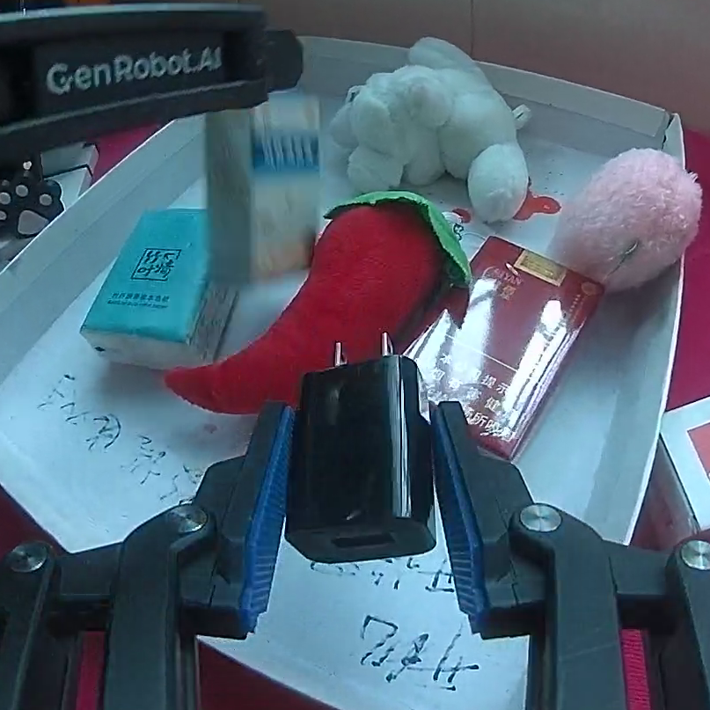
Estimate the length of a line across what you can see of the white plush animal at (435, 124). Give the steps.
Actual size ≈ 8.8 cm
Edges: (345, 102), (517, 144)
Size in pixels = √((517 - 345)² + (144 - 102)²) = 177 px
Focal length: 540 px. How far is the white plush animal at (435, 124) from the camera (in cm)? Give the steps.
Depth = focal length × actual size / size in pixels = 540 × 8.8 / 177 = 26.8 cm
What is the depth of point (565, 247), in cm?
20.2
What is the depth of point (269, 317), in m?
0.230
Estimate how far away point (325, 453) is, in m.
0.110
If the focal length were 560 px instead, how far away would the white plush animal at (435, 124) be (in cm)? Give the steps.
Depth = focal length × actual size / size in pixels = 560 × 8.8 / 177 = 27.8 cm
